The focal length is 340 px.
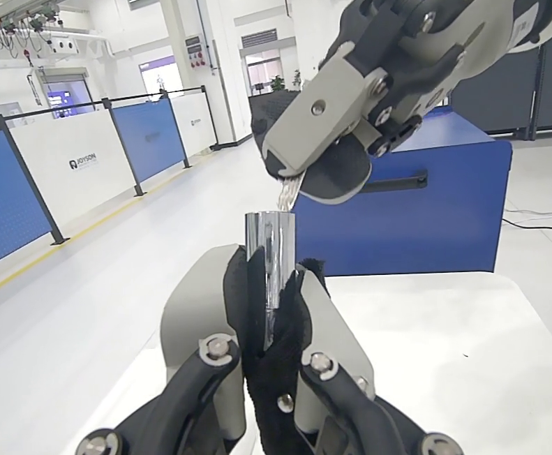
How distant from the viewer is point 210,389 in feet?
0.253

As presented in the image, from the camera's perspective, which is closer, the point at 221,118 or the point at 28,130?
the point at 28,130

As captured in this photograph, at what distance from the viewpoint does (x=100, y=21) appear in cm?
625.0

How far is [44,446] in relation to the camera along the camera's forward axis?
1.051m

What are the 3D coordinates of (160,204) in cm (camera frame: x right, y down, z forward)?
(-133.1, -25.8, 389.0)

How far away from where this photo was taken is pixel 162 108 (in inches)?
201.13

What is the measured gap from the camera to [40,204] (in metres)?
3.100

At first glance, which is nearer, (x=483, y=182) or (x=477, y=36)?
(x=477, y=36)

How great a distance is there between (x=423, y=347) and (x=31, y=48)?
281.47 inches

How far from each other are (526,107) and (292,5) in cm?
490.8

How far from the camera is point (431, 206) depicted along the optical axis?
2.080ft

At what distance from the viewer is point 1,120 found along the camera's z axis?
2.910 m

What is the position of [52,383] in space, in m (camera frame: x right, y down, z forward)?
(-1.001, 0.686, 1.363)

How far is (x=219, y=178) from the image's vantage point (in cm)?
452.9

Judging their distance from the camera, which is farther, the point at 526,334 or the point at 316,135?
the point at 526,334

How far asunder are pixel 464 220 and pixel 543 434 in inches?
15.79

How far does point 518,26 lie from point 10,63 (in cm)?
710.9
